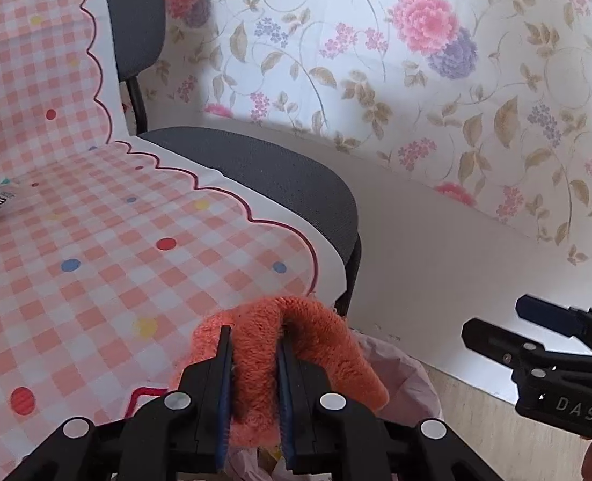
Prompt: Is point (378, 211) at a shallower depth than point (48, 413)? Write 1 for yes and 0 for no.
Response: 0

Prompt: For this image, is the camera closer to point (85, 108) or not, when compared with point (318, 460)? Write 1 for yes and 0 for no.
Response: 0

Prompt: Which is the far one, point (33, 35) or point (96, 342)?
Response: point (33, 35)

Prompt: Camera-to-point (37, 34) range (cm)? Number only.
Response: 25.3

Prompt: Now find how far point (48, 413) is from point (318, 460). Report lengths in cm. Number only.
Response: 14.1

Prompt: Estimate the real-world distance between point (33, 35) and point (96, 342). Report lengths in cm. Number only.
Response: 38.9

